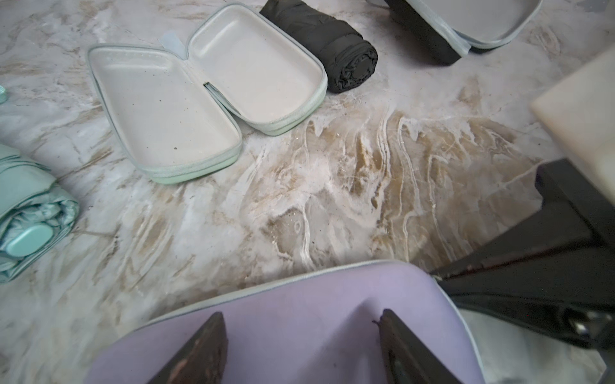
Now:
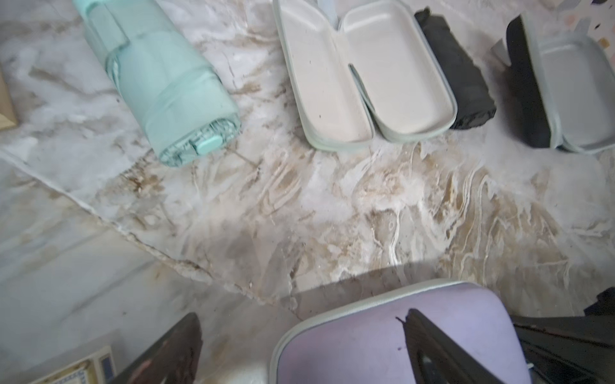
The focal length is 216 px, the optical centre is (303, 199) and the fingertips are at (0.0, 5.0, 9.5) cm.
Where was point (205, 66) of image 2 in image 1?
[5, 158]
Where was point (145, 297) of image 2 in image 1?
out of view
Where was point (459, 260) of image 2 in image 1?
[398, 227]
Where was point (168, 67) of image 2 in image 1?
out of view
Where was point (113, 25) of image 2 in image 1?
out of view
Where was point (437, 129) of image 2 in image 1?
[312, 98]
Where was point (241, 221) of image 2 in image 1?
[98, 311]
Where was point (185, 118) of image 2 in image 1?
out of view
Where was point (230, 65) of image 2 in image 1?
[74, 143]
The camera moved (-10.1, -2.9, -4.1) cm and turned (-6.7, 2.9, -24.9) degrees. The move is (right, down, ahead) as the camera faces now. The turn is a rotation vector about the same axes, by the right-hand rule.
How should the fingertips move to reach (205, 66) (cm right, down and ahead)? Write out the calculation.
In image 1: (5, 158)
Lens distortion: small
With the camera's turn undone = (5, 158) rotated by (6.7, -2.9, 24.9) degrees = (7, -17)
Shift in x = 7 - 205 = -198 px
Pixels from centre = 7 - 303 = -296 px
Depth = (focal length * move right - pixels from centre * move ahead) / shift = (216 * (-10.1) - (-296) * (-4.1)) / (-198) = (-2181.6 - 1213.6) / (-198) = -3395.2 / (-198) = 17.1 cm
Right of the camera ~ -7.8 cm
Down from the camera ~ -9.9 cm
From the fingertips = (right, down, depth) - fingertips = (-7.8, -9.9, 17.1) - (0.0, 5.0, 9.5) = (-7.8, -14.9, 7.6) cm
Between the fingers? no
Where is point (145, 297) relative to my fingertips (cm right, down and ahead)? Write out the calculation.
In image 1: out of view, so can't triangulate
Depth ~ 14.5 cm
Right of the camera ~ -10.7 cm
Down from the camera ~ 6.2 cm
From the fingertips = (right, down, depth) - fingertips = (-10.7, 6.2, 14.5) - (0.0, 5.0, 9.5) = (-10.7, 1.2, 5.0) cm
Between the fingers? no
